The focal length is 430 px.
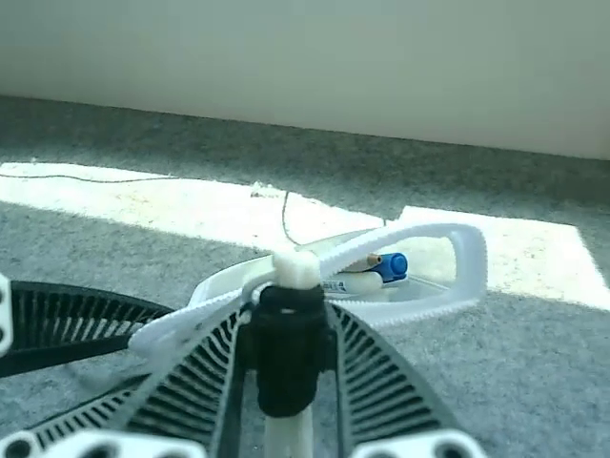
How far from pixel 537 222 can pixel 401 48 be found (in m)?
0.214

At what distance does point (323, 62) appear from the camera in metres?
0.457

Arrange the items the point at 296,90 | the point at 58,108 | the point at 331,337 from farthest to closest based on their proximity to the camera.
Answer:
the point at 58,108, the point at 296,90, the point at 331,337

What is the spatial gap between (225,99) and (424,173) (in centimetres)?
24.7

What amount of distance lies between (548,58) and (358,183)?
0.706 feet

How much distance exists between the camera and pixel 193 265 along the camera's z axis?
35.2 centimetres

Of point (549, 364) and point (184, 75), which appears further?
point (184, 75)

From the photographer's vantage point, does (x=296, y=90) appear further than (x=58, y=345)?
Yes

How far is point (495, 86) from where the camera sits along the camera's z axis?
0.440 meters

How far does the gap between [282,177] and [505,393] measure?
0.277m

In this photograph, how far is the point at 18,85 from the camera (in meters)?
0.550

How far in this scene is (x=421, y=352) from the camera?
296 mm

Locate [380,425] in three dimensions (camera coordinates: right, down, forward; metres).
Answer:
(0.012, 0.036, 0.079)

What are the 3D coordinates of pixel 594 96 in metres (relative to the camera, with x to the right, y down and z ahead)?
(0.276, -0.132, 0.427)

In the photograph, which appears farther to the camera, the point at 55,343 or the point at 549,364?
the point at 549,364

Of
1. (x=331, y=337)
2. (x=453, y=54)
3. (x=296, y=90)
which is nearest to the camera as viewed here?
(x=331, y=337)

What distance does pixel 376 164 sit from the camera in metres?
0.458

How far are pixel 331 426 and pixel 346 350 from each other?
7.18 inches

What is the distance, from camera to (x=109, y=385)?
0.276 metres

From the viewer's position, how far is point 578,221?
0.394 m

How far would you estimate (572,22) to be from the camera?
1.272 ft

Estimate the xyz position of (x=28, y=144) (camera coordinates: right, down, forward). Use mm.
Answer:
(-321, -95, 480)

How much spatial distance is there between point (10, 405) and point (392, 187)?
0.348 metres
